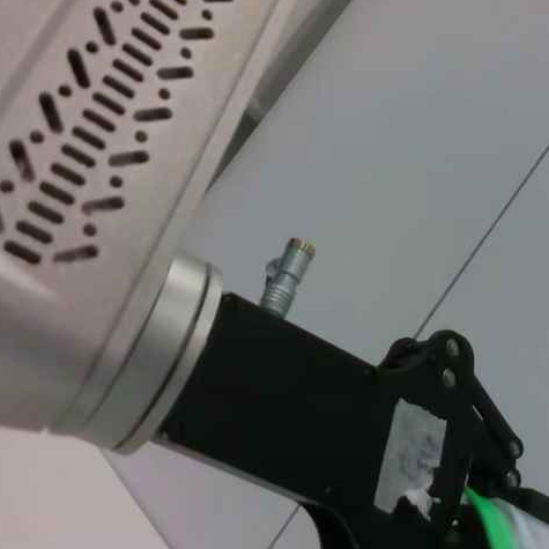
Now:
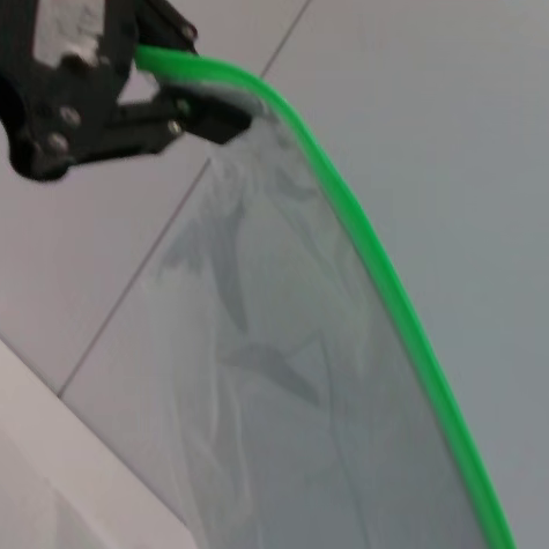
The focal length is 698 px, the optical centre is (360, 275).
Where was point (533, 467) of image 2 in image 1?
out of view
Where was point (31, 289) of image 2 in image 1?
[200, 488]
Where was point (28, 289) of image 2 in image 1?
[197, 488]
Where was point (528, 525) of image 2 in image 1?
out of view
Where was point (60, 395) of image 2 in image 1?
out of view
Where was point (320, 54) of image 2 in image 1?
[509, 276]
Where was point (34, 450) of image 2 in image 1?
out of view
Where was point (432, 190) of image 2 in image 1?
out of view
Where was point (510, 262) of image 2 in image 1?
out of view
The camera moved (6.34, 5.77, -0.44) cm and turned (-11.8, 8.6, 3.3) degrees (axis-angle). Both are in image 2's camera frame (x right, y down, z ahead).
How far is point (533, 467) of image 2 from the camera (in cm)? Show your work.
Same point in image 1: out of view, so can't triangulate
Estimated depth ≈ 40.2 cm
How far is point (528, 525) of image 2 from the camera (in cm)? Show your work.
Same point in image 1: out of view, so can't triangulate
Estimated depth ≈ 39.3 cm
